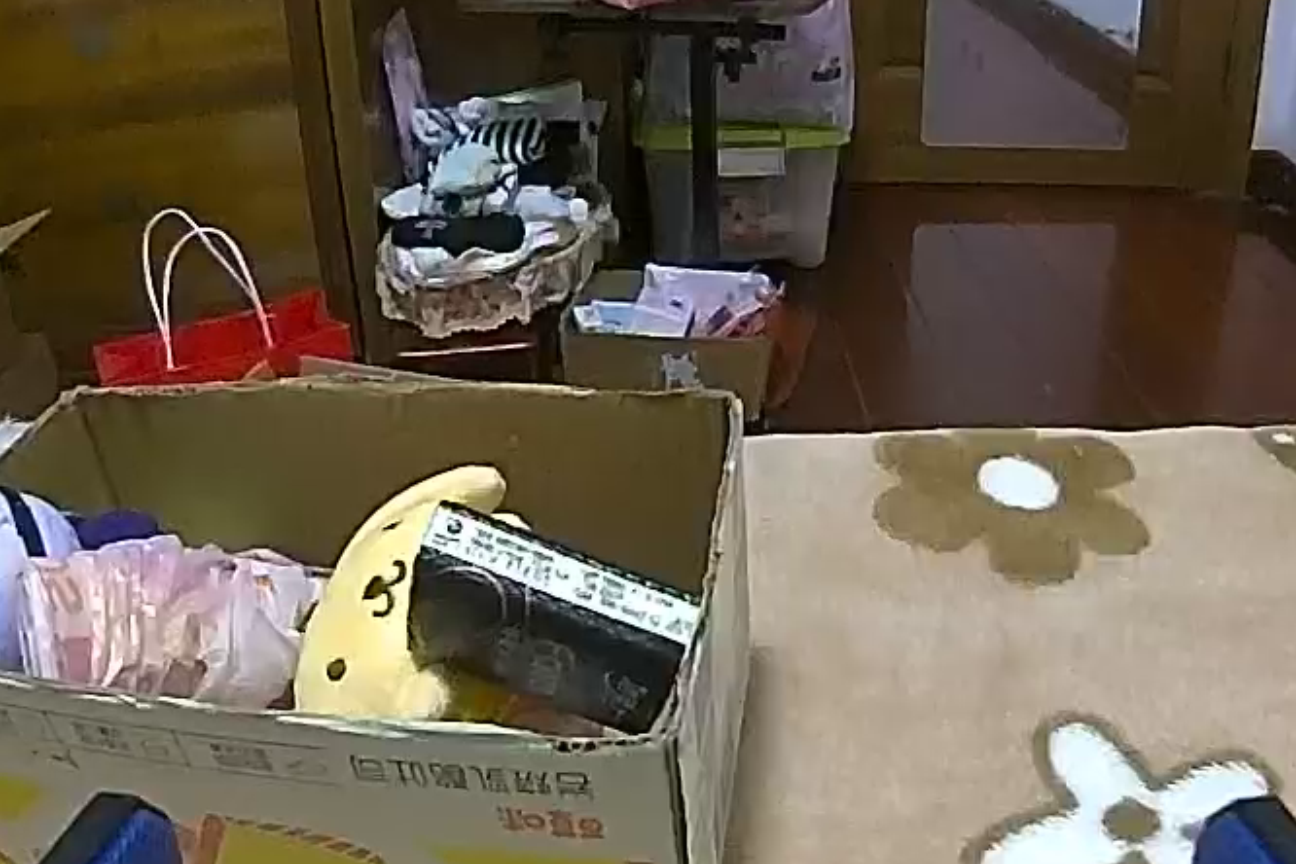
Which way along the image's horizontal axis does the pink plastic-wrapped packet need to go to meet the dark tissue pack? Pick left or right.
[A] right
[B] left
A

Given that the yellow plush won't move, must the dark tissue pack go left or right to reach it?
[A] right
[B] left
B

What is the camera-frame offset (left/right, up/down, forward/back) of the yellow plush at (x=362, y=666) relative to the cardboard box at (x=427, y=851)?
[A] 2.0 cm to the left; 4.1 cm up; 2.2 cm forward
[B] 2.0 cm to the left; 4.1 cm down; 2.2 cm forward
A

